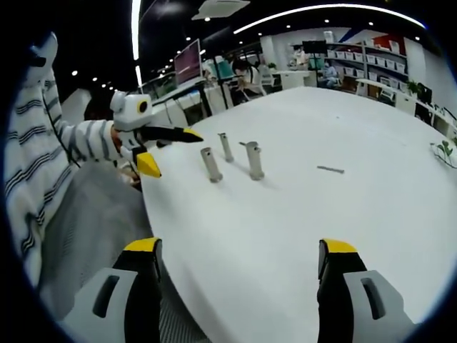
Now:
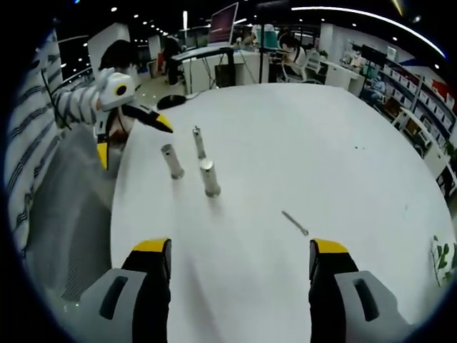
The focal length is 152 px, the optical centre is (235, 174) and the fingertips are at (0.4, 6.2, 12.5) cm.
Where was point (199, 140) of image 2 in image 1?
[226, 144]
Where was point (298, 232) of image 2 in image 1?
[339, 175]
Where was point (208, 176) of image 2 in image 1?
[256, 155]
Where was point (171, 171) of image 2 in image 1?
[209, 176]
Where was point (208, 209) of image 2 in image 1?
[262, 189]
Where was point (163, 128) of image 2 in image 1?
[193, 139]
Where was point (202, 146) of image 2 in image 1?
[229, 150]
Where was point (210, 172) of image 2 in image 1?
[256, 150]
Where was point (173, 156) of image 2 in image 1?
[212, 158]
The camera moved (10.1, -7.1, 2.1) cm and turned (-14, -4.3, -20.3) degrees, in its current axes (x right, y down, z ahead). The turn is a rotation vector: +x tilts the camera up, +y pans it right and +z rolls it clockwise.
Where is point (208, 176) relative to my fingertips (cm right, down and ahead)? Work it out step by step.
In image 1: (256, 155)
Lens distortion: small
Corrected for the turn = (256, 155) rotated by (14, 4.3, 20.3) degrees = (282, 127)
Disparity in x = 282 - 208 = 74 px
Pixels from centre = 282 - 235 = 47 px
Depth = (focal length * move right - pixels from centre * move ahead) / disparity = (152 * 10.1 - 47 * 2.1) / 74 = (1535.2 - 98.7) / 74 = 1436.5 / 74 = 19.4 cm
Right of the camera = (x - centre x) * depth / focal length = (208 - 235) * 19.4 / 152 = -3.4 cm
Down from the camera = (y - centre y) * depth / focal length = (176 - 174) * 19.4 / 152 = 0.3 cm
Offset = (right, down, depth) - fingertips = (-3.4, 0.3, 19.4) - (0.4, 6.2, 12.5) = (-3.8, -5.9, 6.9) cm
Between the fingers? no
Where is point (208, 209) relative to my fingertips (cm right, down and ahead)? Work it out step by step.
In image 1: (262, 189)
Lens distortion: small
Corrected for the turn = (262, 189) rotated by (14, 4.3, 20.3) degrees = (273, 163)
Disparity in x = 273 - 208 = 65 px
Pixels from centre = 273 - 235 = 38 px
Depth = (focal length * move right - pixels from centre * move ahead) / disparity = (152 * 10.1 - 38 * 2.1) / 65 = (1535.2 - 79.8) / 65 = 1455.4 / 65 = 22.4 cm
Right of the camera: about -4.2 cm
Down from the camera: about 5.4 cm
Offset = (right, down, depth) - fingertips = (-4.2, 5.4, 22.4) - (0.4, 6.2, 12.5) = (-4.6, -0.8, 9.9) cm
Between the fingers? no
